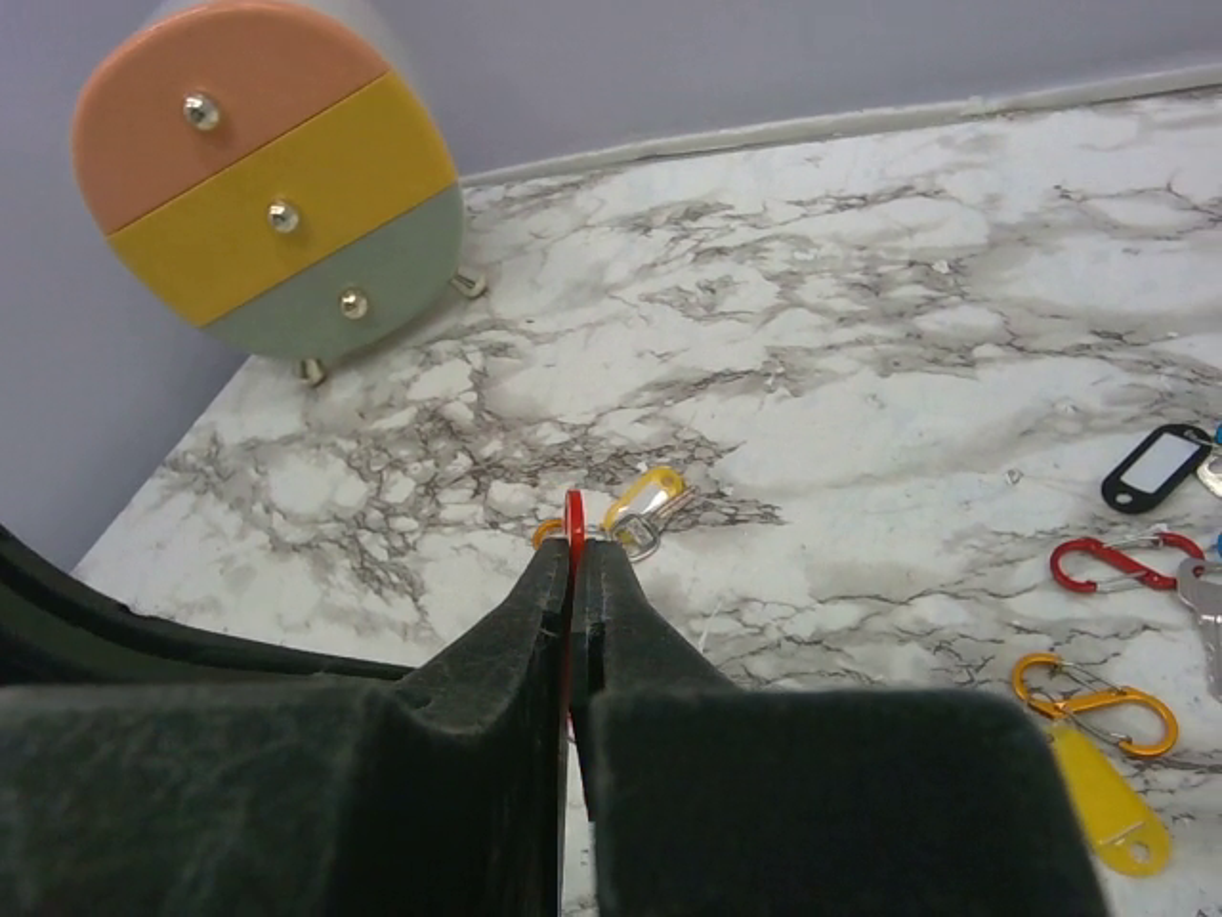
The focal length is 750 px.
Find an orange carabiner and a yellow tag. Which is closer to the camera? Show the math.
Orange carabiner: pixel (1104, 696), depth ≈ 26.5 cm
Yellow tag: pixel (659, 486), depth ≈ 40.0 cm
Compare the depths: 26.5 < 40.0
Answer: orange carabiner
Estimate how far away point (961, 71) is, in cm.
52.1
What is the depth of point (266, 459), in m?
0.580
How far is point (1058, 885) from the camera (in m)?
0.029
